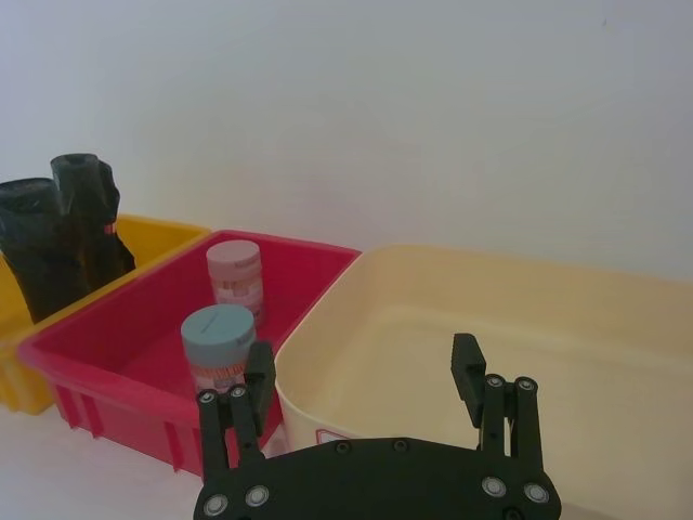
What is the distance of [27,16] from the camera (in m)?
0.57

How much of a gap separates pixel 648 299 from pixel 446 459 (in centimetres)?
36.4

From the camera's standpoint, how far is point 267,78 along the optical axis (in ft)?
1.60

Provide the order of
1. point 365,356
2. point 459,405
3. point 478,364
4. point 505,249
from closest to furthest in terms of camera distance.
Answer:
1. point 478,364
2. point 459,405
3. point 365,356
4. point 505,249

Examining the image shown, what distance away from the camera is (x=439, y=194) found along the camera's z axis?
47.2 centimetres

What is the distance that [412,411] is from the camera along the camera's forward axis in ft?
1.10

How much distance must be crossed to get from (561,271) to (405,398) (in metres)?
0.19

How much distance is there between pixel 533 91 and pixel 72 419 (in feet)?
1.53

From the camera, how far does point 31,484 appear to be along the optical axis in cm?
27.8

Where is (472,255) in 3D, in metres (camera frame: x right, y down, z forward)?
(0.122, -0.005, 0.418)

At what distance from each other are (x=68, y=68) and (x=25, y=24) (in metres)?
0.08

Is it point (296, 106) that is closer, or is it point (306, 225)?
point (296, 106)

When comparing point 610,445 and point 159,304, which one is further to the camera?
point 159,304

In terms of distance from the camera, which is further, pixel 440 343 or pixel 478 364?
pixel 440 343

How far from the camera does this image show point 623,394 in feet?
1.15

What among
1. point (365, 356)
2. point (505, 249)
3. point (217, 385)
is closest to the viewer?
point (217, 385)

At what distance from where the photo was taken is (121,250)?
455 mm

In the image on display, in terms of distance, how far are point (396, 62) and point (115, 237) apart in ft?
1.12

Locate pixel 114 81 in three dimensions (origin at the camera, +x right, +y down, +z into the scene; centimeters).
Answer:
(-31.4, -23.9, 56.5)

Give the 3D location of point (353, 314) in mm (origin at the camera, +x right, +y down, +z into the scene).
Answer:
(5, 51, 401)

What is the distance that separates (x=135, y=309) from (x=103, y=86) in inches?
14.69

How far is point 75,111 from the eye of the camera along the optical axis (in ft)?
1.99

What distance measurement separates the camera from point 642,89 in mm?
361
